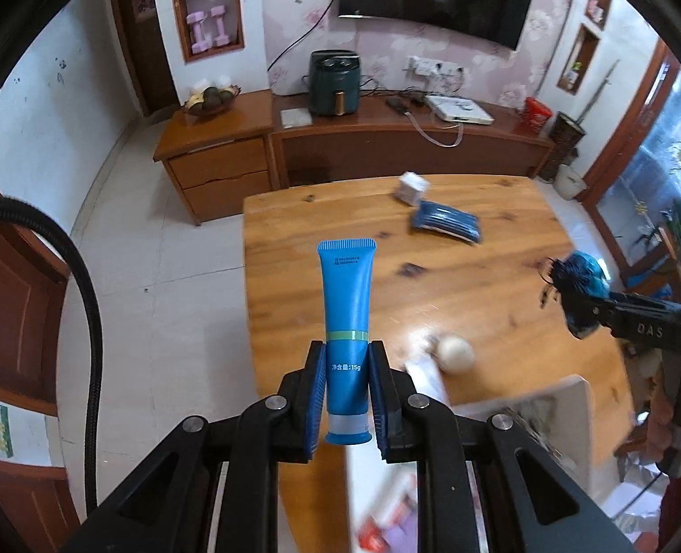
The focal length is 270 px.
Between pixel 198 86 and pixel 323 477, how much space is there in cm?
129.0

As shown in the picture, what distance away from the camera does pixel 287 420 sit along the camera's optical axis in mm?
71

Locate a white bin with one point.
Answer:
(545,410)

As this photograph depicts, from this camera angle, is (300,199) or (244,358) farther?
(244,358)

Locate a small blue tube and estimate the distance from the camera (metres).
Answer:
(347, 303), 0.113 metres

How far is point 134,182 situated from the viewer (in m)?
1.27

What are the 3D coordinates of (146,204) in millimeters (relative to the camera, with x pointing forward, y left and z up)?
(1186, 1064, 398)

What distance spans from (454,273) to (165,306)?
1.04 metres

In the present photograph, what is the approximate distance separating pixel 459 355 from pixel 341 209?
281 mm

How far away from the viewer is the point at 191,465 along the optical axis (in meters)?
0.05

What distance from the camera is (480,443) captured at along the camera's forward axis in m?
0.06

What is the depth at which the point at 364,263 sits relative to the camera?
4.71 inches

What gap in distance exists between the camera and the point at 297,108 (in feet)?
3.32

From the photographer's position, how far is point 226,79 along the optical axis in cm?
87.8

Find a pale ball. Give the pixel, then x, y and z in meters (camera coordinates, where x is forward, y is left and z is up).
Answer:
[454,354], at (0.330, -0.152, -0.103)

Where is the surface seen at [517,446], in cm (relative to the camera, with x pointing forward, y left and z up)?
(5.0, -4.7, -4.5)

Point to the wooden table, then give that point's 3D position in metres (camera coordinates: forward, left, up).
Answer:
(500, 276), at (0.401, -0.268, 0.001)

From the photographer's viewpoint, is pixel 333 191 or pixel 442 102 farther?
pixel 442 102

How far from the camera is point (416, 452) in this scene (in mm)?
62
